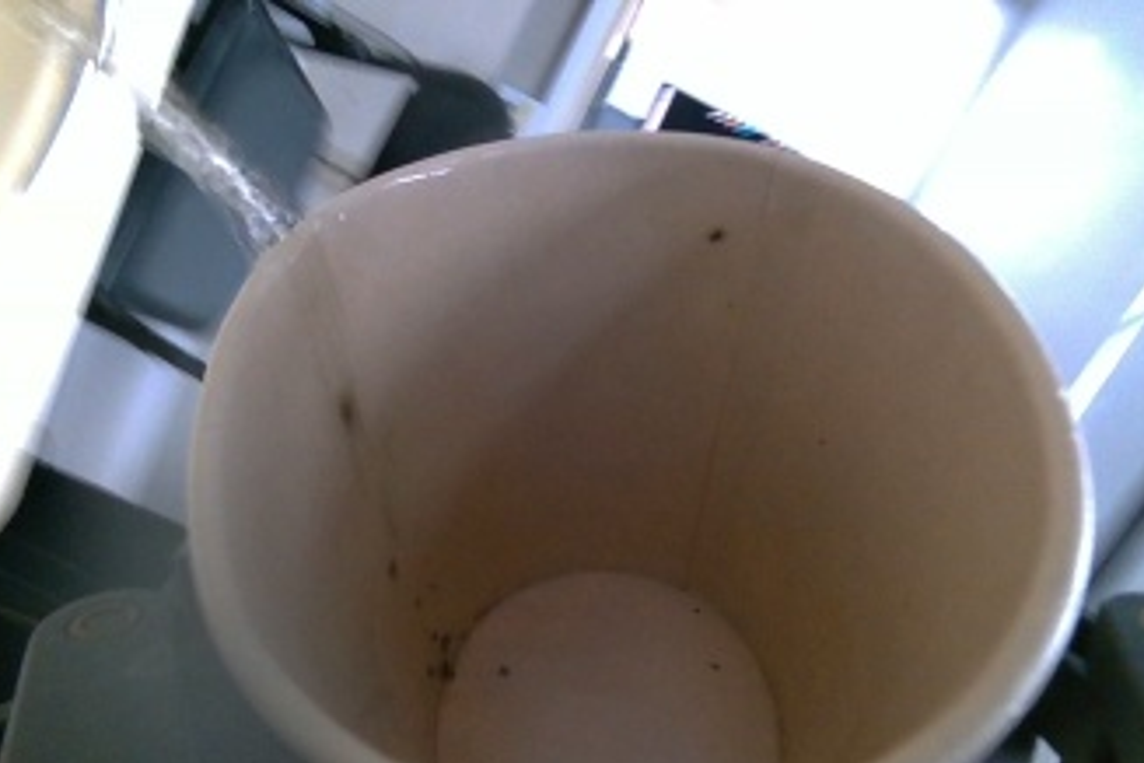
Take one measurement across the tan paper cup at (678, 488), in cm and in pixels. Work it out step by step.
Physical size ≈ 7.7 cm
Endpoints: (194, 488), (1082, 488)
Size in the image = 1082 − 194 = 888 px
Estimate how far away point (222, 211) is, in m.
0.990
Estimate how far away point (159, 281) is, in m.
0.936
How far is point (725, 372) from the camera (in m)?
0.123
